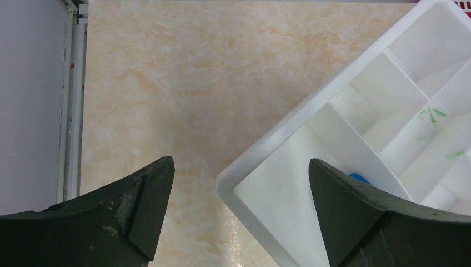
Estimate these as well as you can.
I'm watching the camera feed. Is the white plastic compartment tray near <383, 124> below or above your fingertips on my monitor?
above

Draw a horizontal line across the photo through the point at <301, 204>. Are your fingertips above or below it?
above

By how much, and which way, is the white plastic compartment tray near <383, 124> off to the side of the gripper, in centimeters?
12.6 to the right

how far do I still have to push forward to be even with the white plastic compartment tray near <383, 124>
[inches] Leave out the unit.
2.3

